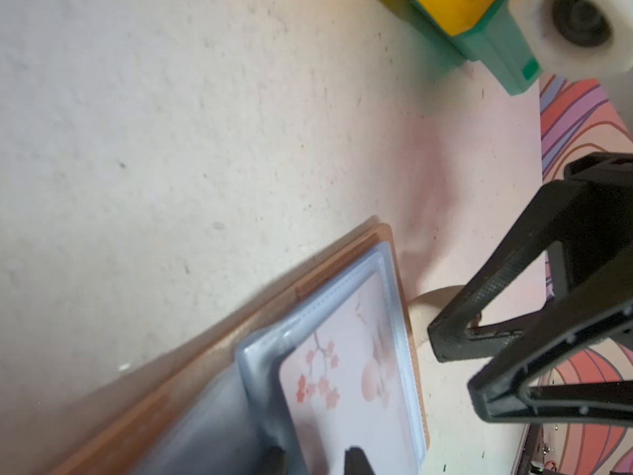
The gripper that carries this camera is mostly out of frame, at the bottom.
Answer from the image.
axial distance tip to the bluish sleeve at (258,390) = 0.7 centimeters.
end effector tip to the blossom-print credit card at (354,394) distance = 3.3 centimeters.
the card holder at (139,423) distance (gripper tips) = 4.7 centimeters.
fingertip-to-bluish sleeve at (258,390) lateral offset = Left: 1.4 centimeters.
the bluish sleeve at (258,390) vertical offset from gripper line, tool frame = Up: 2.0 centimeters.
